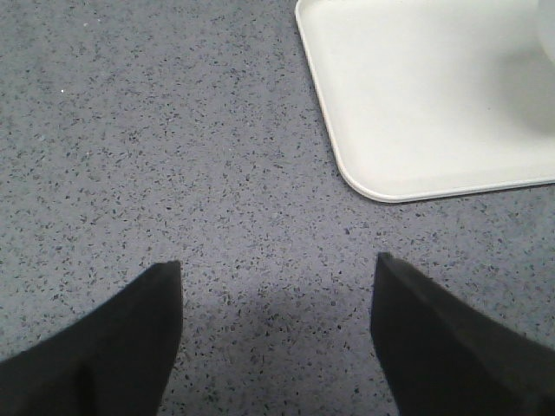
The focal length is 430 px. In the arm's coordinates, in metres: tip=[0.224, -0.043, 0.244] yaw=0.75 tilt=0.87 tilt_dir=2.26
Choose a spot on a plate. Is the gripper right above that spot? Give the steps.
Plate: pixel (373, 173)
Where the gripper would land: (249, 369)
Offset right in the image ≈ 0.079 m
Offset up in the image ≈ 0.127 m
Image right, in the arm's axes = (cos(yaw), sin(yaw)) = (cos(0.75), sin(0.75)) = (0.732, 0.682)
Image up, in the arm's axes = (-sin(yaw), cos(yaw)) = (-0.682, 0.732)
Move = offset right · image right + offset up · image up = 0.079 · (0.732, 0.682) + 0.127 · (-0.682, 0.732) = (-0.029, 0.147) m
New position = tip + move = (0.224, -0.043) + (-0.029, 0.147) = (0.195, 0.104) m
Distance to move = √((-0.029)² + 0.147²) = 0.150 m
Lined up (within 0.02 m)? 0.150 ≥ 0.02, so no
